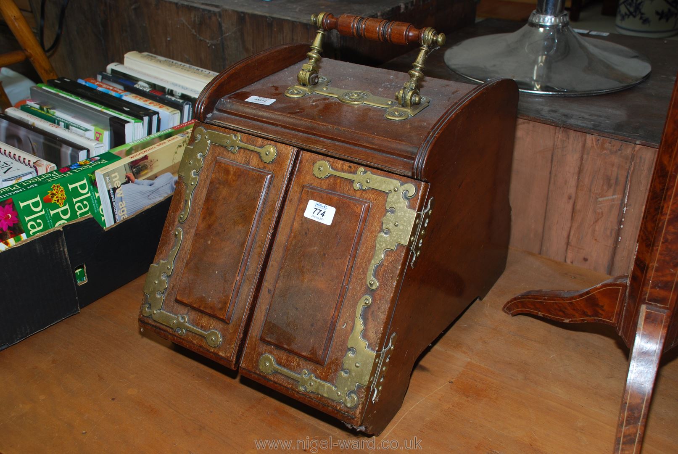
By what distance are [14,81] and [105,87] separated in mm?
841

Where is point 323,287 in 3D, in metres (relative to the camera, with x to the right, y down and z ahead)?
(-0.02, 0.10, 1.02)

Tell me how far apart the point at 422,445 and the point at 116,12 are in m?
1.62

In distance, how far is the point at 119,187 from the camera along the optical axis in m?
1.32

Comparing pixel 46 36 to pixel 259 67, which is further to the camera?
pixel 46 36

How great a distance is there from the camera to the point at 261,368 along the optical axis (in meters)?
1.04

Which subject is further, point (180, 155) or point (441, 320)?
point (180, 155)

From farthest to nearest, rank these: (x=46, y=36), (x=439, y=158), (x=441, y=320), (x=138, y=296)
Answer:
(x=46, y=36) → (x=138, y=296) → (x=441, y=320) → (x=439, y=158)

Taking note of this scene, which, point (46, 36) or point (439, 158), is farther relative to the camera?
point (46, 36)

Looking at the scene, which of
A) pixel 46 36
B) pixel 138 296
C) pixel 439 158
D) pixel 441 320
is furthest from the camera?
pixel 46 36

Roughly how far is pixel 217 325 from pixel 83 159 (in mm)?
562

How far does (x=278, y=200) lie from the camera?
1.08 metres

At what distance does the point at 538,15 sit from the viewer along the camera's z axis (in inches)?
61.7

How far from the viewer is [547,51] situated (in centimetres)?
157

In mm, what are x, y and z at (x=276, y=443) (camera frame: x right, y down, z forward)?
(-106, 367, 1048)

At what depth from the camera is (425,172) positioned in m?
0.96

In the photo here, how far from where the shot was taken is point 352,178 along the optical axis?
1021 mm

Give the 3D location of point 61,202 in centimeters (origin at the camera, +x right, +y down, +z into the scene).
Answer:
(-56, -5, 124)

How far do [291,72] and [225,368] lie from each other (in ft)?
2.04

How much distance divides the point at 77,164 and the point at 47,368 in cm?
42

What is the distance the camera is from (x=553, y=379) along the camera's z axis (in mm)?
1179

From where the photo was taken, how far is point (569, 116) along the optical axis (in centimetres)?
139

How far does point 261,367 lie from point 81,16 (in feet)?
5.15
